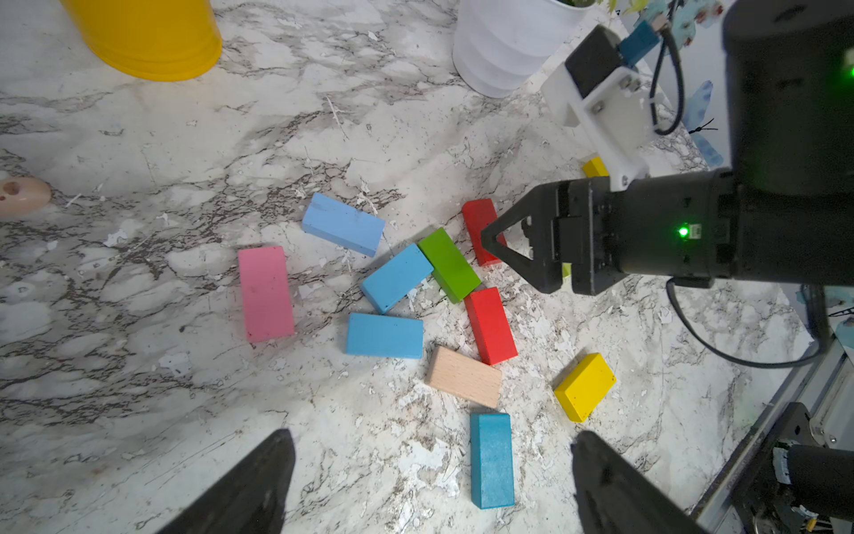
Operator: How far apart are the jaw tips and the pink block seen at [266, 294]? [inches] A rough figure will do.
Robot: Roughly 6 in.
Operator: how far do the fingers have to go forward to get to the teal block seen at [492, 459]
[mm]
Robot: Roughly 82 mm.
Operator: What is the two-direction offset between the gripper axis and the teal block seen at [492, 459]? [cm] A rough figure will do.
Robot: 5 cm right, 14 cm down.
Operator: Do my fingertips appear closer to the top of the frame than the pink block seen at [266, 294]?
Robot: No.
